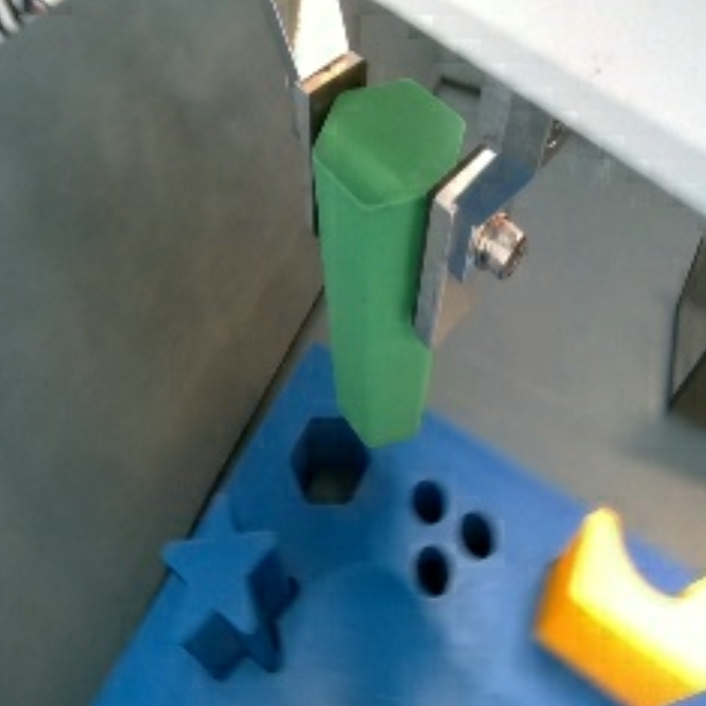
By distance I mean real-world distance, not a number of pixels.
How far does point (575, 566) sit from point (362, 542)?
3.82 inches

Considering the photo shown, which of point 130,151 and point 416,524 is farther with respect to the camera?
point 130,151

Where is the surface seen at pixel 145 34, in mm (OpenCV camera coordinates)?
(-130, -150, 292)

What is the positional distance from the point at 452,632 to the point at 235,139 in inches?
10.57

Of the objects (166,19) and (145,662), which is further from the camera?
(166,19)

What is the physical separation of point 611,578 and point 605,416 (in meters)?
0.168

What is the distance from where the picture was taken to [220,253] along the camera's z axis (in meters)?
0.311

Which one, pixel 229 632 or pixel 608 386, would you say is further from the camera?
pixel 608 386

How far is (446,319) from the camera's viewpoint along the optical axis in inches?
5.31

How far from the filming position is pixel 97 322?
0.257 m

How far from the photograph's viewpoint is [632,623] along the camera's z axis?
164 mm

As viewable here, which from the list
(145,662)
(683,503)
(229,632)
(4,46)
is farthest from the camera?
(683,503)

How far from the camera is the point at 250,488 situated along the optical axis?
24.7 cm

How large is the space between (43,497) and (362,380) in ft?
0.584

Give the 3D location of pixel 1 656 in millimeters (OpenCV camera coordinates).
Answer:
(-164, 106, 216)

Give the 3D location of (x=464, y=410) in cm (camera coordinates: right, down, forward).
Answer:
(7.6, 2.9, 32.2)

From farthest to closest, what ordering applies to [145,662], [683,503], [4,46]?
[683,503] > [4,46] > [145,662]

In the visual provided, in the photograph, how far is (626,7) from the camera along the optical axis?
0.068 metres

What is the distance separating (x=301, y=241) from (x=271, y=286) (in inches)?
1.59

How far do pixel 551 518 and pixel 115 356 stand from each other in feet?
0.793

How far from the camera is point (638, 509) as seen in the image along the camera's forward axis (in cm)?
28.7

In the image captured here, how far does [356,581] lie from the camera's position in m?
0.223

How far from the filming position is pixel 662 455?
0.996ft
